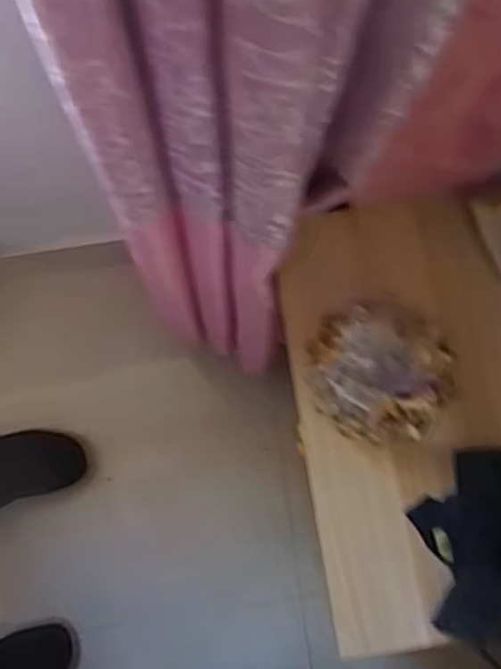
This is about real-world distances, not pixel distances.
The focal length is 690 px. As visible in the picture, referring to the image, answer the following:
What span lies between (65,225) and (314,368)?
0.484m

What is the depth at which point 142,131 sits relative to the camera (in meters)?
0.484

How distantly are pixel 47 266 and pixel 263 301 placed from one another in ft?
1.549

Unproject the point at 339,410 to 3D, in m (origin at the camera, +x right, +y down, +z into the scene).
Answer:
(0.079, 0.066, 0.617)

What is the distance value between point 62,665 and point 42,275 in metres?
0.581

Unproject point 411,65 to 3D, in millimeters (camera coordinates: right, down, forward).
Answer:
(102, -170, 425)

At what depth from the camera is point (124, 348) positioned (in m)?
1.263

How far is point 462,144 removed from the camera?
594 millimetres

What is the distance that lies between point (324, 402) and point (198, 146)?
0.255 meters

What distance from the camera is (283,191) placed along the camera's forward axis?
0.501 meters

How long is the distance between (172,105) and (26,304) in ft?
2.595

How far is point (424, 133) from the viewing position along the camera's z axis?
1.866 ft

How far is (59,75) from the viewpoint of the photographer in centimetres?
41.9

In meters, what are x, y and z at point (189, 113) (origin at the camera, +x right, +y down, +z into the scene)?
(-0.041, -0.149, 0.462)

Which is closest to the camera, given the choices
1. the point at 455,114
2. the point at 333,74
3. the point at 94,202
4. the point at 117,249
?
the point at 333,74

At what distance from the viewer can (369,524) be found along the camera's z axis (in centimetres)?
65.7

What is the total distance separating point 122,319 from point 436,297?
670 millimetres

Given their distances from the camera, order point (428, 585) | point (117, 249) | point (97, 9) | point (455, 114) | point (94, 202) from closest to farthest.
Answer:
point (97, 9) < point (455, 114) < point (428, 585) < point (94, 202) < point (117, 249)

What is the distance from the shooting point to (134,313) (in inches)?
47.51

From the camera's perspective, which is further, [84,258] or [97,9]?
[84,258]

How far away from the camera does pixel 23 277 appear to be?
3.804 feet

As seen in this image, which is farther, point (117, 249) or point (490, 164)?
point (117, 249)
